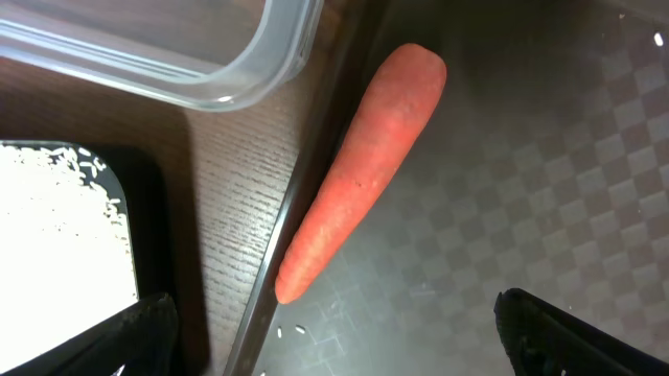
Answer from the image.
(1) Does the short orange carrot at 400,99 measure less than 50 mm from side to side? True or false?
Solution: True.
